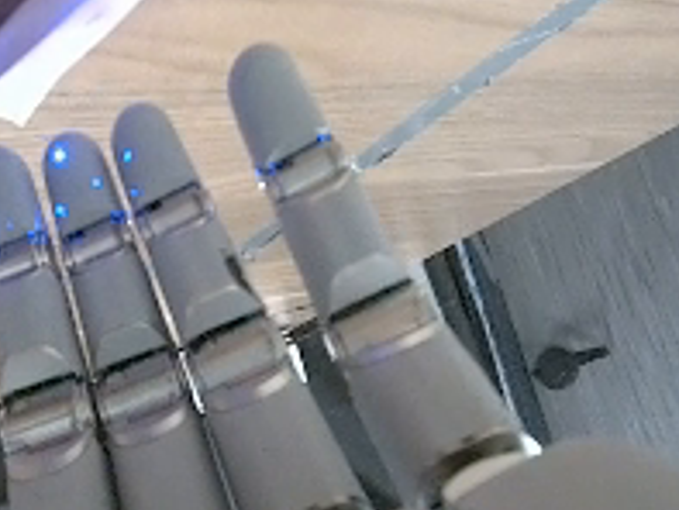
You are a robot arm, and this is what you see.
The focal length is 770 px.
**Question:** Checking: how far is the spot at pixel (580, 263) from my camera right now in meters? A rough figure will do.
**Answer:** 1.35 metres.

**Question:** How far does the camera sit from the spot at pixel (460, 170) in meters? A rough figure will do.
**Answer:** 0.41 metres.

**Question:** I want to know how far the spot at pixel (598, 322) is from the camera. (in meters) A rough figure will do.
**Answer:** 1.35 metres.

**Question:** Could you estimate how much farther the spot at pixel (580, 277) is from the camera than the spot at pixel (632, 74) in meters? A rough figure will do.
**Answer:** 0.98 metres.

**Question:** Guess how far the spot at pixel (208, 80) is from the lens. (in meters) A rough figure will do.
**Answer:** 0.23 metres.

